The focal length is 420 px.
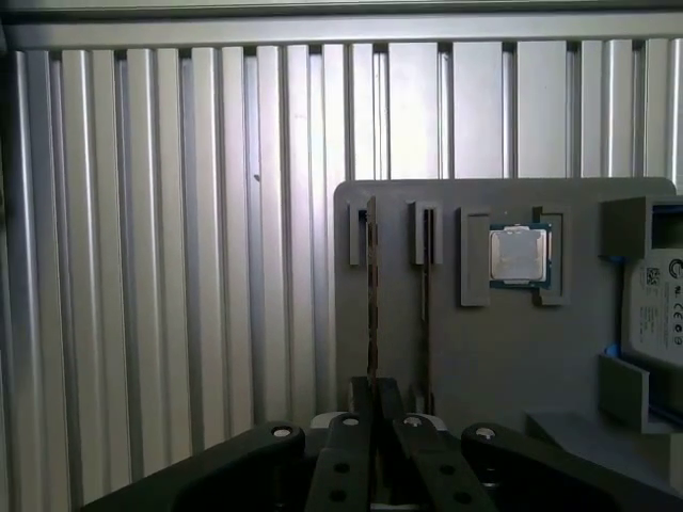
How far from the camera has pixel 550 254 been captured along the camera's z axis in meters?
0.241

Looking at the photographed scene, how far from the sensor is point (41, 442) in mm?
266

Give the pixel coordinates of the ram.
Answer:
[370, 289]

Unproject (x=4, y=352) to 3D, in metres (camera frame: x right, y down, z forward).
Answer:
(-0.213, 0.058, 0.263)

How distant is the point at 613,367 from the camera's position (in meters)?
0.243

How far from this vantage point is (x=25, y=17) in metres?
0.255

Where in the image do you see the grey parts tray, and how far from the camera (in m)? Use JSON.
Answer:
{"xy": [480, 353], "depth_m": 0.256}

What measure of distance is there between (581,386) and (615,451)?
4.8 centimetres

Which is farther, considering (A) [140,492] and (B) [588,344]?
(B) [588,344]

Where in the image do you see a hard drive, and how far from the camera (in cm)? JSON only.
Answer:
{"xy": [656, 309], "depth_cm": 22.2}

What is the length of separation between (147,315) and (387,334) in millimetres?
149

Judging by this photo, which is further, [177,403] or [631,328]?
[177,403]

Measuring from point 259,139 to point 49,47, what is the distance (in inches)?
5.54

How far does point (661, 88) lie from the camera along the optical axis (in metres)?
0.254

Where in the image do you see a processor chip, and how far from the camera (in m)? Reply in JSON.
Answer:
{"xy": [520, 257], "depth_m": 0.243}

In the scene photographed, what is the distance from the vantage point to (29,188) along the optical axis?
0.848 feet

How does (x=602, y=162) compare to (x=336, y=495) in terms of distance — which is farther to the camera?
(x=602, y=162)

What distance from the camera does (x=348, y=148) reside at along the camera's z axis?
0.256 metres

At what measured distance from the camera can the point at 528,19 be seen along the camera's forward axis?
0.830 feet

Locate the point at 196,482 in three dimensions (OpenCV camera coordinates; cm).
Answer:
(-2.9, 4.5, 8.5)

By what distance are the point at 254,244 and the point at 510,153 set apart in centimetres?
16.6
